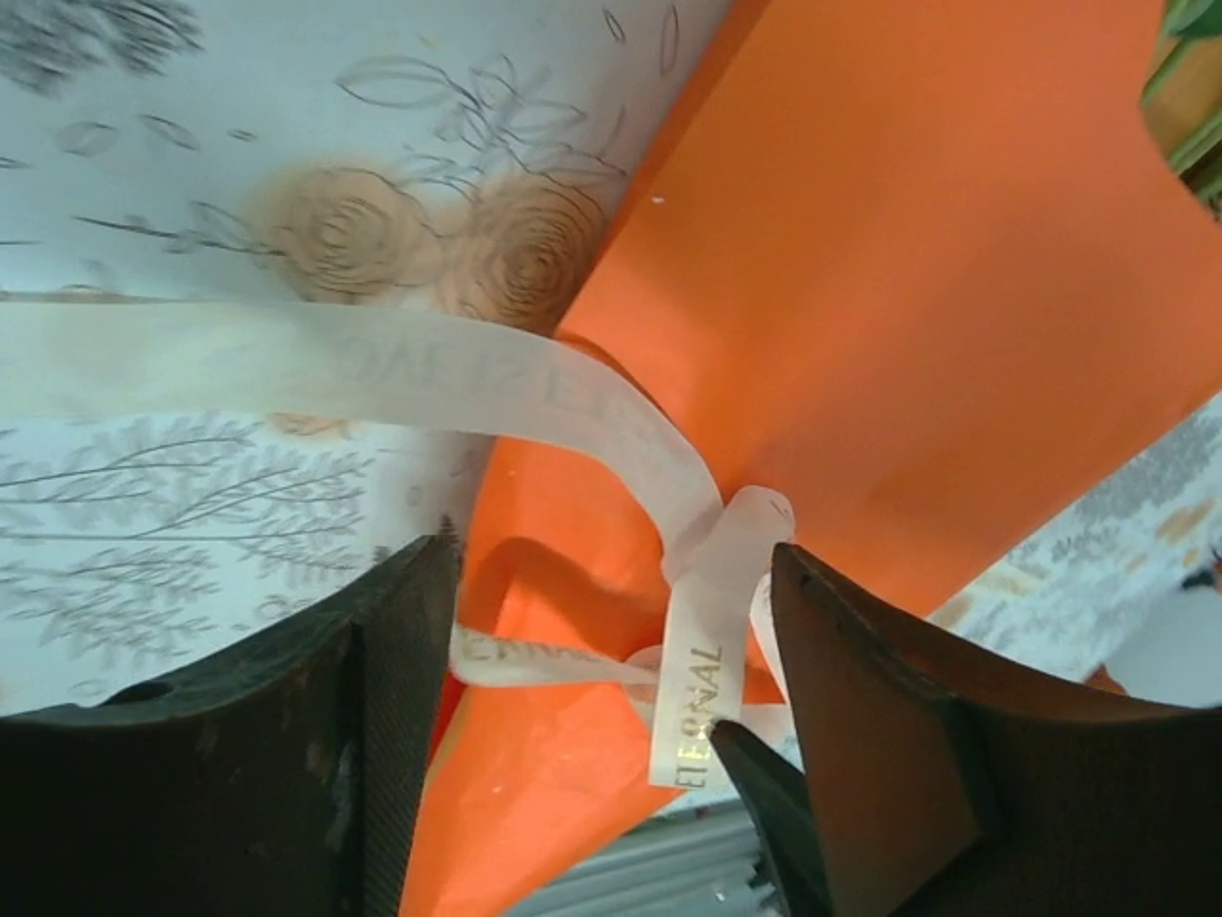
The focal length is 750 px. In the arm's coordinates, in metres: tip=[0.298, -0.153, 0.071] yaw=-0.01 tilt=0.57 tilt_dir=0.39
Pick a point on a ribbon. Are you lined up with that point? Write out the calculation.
Ribbon: at (289, 365)
Going straight down, the gripper lands at: (524, 449)
Offset right in the image ≈ -0.044 m
Offset up in the image ≈ 0.025 m
Image right, in the arm's axes = (cos(yaw), sin(yaw)) = (cos(-0.01), sin(-0.01)) = (1.000, -0.010)
Image up, in the arm's axes = (-sin(yaw), cos(yaw)) = (0.010, 1.000)
Move = offset right * image right + offset up * image up = -0.044 * (1.000, -0.010) + 0.025 * (0.010, 1.000) = (-0.044, 0.025) m
Goal = tip + move = (0.298, -0.153) + (-0.044, 0.025) = (0.254, -0.128) m
Length of the move = sqrt((-0.044)^2 + 0.025^2) = 0.051 m
Lined up (within 0.02 m)? 0.051 >= 0.02, so no
